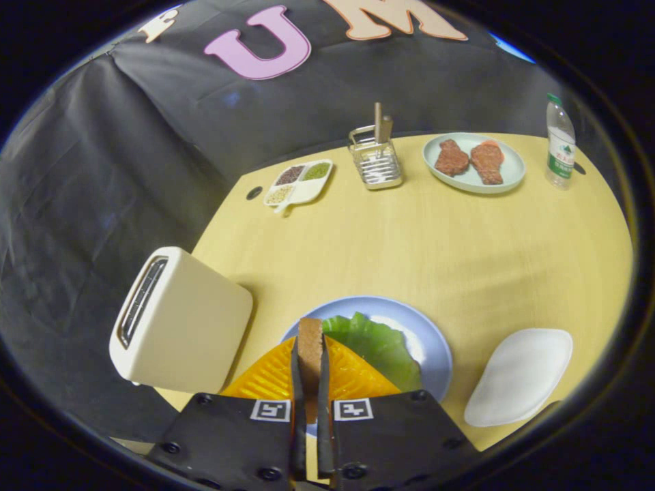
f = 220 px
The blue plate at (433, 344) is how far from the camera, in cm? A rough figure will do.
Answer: It's about 20 centimetres away.
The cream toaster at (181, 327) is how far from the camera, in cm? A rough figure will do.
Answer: It's about 21 centimetres away.
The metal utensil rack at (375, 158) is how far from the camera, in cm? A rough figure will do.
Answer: It's about 35 centimetres away.
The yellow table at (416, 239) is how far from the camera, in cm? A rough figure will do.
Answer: It's about 30 centimetres away.
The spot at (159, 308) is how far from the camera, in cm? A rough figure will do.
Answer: It's about 19 centimetres away.
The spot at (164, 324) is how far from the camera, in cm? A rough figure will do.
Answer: It's about 19 centimetres away.
